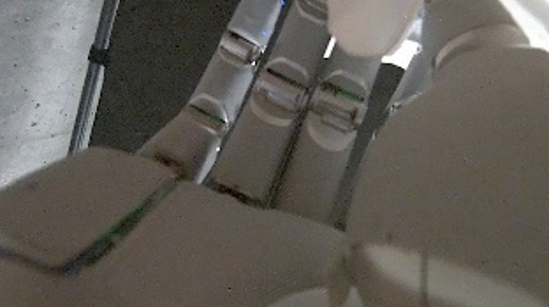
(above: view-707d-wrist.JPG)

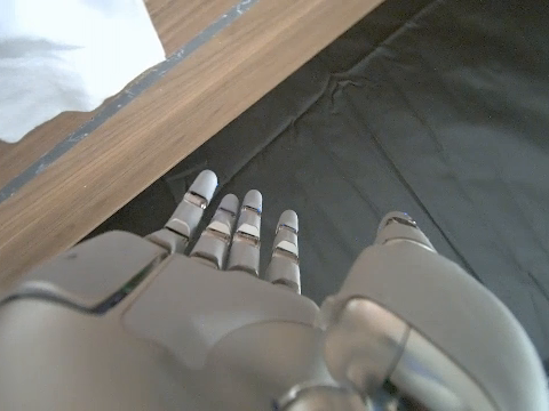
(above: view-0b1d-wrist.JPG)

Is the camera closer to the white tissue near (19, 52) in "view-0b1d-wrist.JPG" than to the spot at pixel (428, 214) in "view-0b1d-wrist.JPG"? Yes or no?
yes

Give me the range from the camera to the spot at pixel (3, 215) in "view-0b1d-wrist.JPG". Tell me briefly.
274 millimetres or so.

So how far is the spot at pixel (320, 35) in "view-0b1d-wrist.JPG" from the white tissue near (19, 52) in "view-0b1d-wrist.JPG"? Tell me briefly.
Somewhere around 459 millimetres.

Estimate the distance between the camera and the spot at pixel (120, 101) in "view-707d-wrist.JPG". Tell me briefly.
Close to 698 millimetres.

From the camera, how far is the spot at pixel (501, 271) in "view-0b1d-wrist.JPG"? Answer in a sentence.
It's roughly 590 millimetres from the lens.

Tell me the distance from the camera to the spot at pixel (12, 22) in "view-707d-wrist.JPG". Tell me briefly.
Roughly 609 millimetres.

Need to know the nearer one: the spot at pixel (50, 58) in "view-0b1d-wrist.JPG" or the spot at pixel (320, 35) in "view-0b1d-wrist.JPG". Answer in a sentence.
The spot at pixel (50, 58) in "view-0b1d-wrist.JPG" sits closer.

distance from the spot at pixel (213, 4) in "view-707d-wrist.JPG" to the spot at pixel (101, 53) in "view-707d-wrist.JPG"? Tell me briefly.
Close to 220 millimetres.

